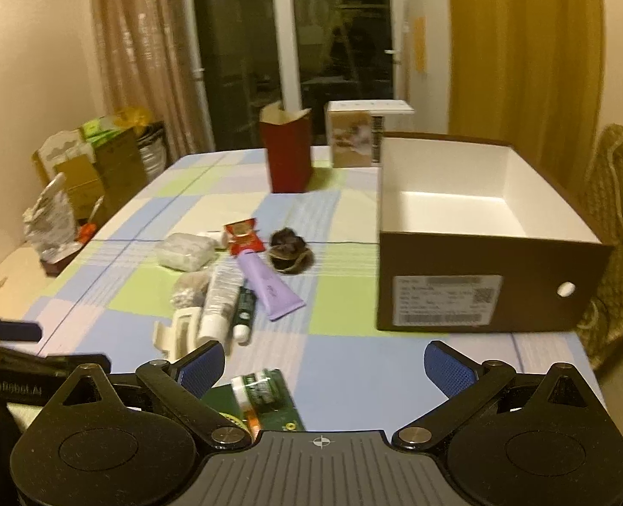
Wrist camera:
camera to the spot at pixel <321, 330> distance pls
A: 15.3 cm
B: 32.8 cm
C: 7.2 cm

B

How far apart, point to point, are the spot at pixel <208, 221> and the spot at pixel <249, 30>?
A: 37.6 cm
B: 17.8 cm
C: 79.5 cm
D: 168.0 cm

D

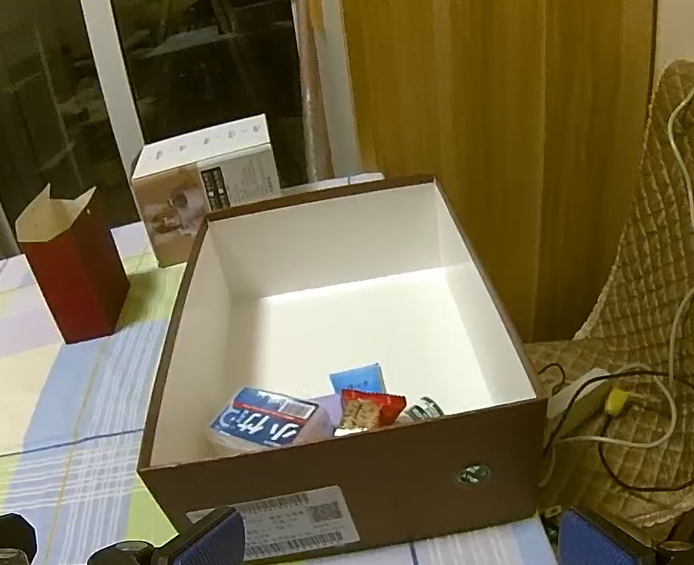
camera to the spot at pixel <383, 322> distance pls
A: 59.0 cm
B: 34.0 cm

A

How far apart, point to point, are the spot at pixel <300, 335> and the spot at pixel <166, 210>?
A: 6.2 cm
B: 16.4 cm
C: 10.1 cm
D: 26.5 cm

D

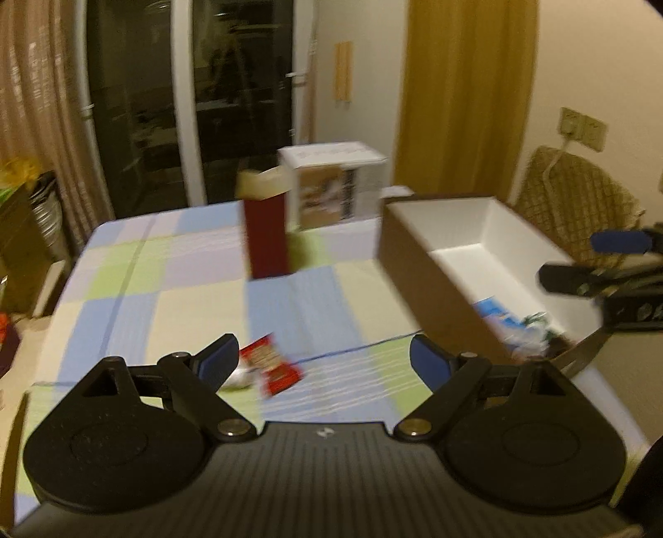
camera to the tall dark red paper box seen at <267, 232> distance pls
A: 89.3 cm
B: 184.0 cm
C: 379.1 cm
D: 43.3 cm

D

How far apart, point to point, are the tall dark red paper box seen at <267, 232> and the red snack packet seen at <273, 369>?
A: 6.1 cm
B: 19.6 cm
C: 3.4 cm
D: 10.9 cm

B

